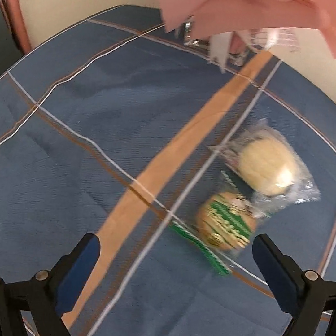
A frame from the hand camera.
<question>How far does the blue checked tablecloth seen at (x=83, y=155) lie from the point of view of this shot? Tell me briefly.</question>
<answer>Somewhere near 18 cm.</answer>
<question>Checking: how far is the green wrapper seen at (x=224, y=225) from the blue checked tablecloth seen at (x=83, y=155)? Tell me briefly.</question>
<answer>14 cm or so.</answer>
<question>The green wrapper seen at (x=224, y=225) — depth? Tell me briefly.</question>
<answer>About 14 cm.</answer>
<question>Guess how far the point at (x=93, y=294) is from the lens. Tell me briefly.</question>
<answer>Roughly 12 cm from the viewpoint.</answer>
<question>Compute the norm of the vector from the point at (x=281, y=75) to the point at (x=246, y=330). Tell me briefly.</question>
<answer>About 37 cm apart.</answer>
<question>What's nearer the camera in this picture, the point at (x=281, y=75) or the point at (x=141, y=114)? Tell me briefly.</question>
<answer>The closer one is the point at (x=141, y=114).</answer>
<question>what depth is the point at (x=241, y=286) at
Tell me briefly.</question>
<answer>Somewhere near 13 cm.</answer>
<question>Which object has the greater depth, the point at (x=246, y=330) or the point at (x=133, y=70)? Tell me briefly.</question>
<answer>The point at (x=133, y=70) is further.</answer>
